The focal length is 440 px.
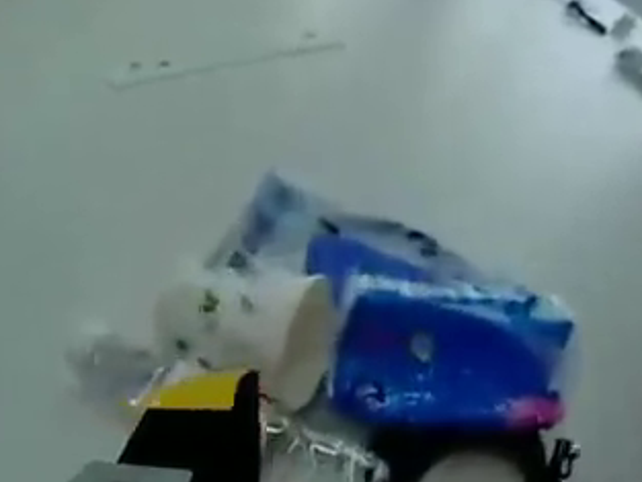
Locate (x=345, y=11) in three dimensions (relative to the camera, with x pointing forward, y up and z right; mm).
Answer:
(591, 342, 22)

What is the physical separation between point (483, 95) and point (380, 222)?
0.941 feet

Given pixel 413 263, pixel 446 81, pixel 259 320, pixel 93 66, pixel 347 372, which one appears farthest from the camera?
pixel 446 81

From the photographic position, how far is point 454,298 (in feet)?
0.845

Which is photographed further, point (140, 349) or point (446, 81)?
point (446, 81)

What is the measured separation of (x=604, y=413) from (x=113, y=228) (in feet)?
1.249

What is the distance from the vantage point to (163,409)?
0.096m

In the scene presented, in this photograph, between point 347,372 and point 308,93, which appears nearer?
point 347,372

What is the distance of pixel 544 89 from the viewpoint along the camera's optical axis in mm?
553

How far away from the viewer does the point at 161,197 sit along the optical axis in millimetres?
323

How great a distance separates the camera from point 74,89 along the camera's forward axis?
1.263ft

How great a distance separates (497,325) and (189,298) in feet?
0.551

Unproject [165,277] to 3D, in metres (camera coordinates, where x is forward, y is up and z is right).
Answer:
(0.283, -0.026, -0.107)

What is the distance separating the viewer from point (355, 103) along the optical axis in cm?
43.8

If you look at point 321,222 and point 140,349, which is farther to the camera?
point 321,222

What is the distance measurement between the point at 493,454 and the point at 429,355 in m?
0.082

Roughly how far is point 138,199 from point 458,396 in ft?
0.860

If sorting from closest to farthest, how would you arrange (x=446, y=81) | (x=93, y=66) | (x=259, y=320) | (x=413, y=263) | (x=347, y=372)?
(x=259, y=320), (x=347, y=372), (x=413, y=263), (x=93, y=66), (x=446, y=81)

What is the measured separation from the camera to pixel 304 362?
0.227 meters

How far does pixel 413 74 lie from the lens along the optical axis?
1.640 ft

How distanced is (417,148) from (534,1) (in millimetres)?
843

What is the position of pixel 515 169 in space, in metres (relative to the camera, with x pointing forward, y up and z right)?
(0.415, 0.074, 0.201)

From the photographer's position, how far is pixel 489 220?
14.20 inches
